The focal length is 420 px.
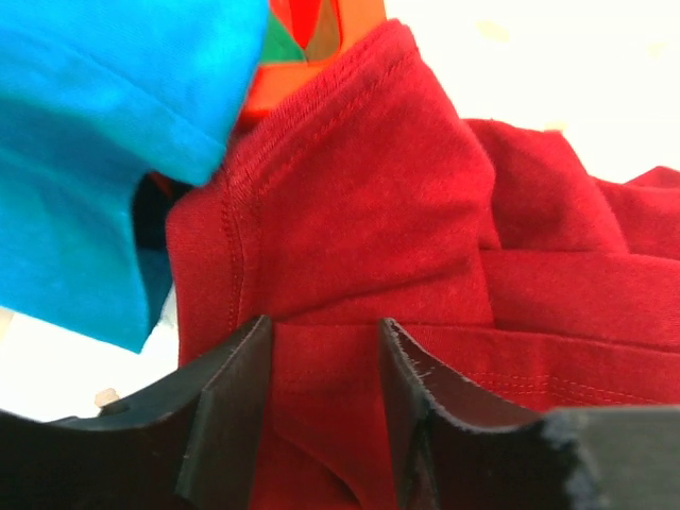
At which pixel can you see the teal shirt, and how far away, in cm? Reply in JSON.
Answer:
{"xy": [96, 138], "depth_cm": 8.5}

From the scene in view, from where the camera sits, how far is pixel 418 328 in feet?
0.461

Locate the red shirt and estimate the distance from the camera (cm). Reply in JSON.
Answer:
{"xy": [372, 191], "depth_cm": 11.9}

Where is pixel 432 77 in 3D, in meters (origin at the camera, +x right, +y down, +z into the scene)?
(0.023, -0.049, 0.111)

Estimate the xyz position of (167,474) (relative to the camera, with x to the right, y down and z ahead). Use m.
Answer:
(-0.027, 0.032, 0.061)

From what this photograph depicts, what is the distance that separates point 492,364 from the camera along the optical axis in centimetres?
14.2

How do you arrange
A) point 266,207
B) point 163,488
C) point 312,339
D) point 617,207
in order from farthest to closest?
point 617,207 → point 312,339 → point 266,207 → point 163,488

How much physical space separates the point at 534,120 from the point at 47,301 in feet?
0.684

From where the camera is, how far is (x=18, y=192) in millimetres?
89

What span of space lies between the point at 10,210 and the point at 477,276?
13.4 centimetres

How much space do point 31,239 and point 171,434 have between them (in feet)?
0.202

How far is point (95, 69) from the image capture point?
0.077 meters

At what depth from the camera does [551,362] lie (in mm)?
139

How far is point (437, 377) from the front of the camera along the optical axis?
0.090 meters

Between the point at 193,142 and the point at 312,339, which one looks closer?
the point at 193,142

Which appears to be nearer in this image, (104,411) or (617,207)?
(104,411)

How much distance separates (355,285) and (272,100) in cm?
6.1

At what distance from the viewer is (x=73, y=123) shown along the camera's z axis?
0.266 ft

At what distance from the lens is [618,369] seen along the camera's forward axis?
0.133m
